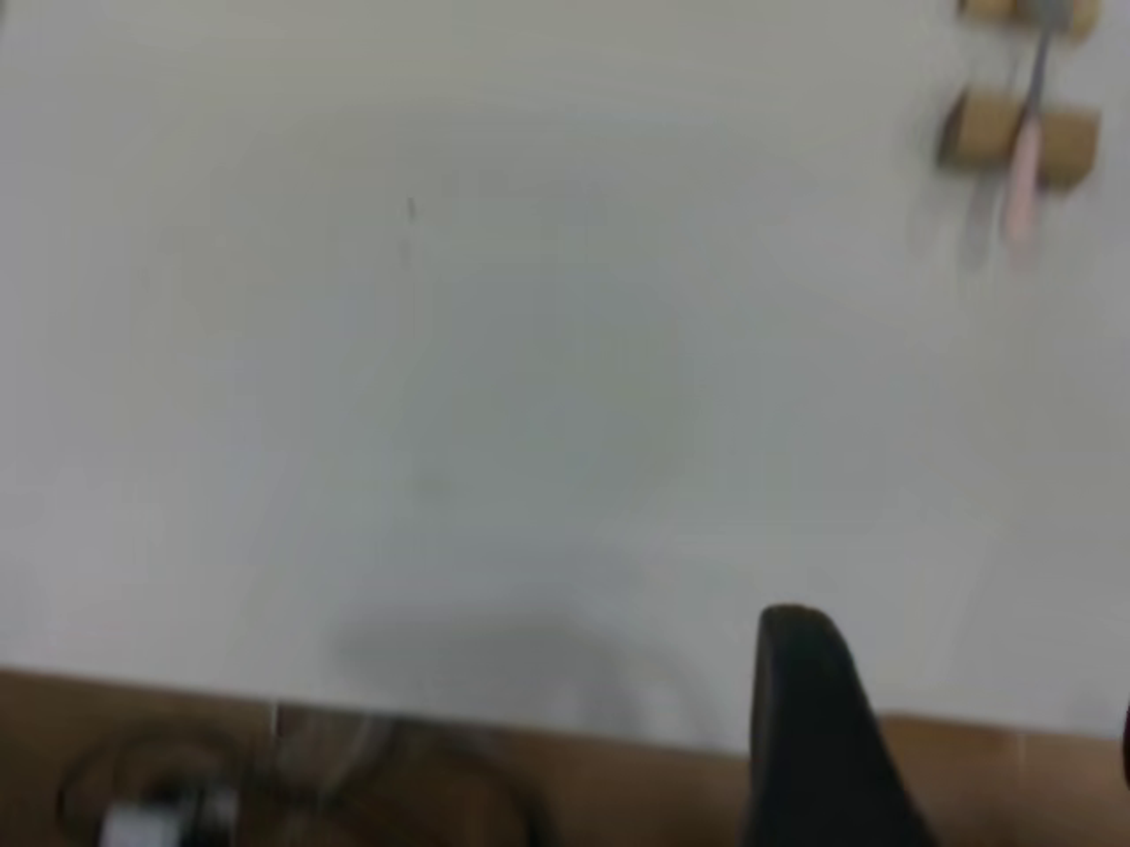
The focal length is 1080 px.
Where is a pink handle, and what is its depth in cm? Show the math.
Pixel: (1030, 142)
Edges: (1016, 243), (1034, 117)
Span in pixels = √((1034 − 1016)² + (243 − 117)²) = 127 px
True span ≈ 5.4 cm
Distance = focal length × true span / span in pixels = 1080 × 5.4 / 127 = 45.9 cm
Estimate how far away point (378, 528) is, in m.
0.465
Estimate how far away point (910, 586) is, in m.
0.459
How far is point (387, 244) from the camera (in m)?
0.493
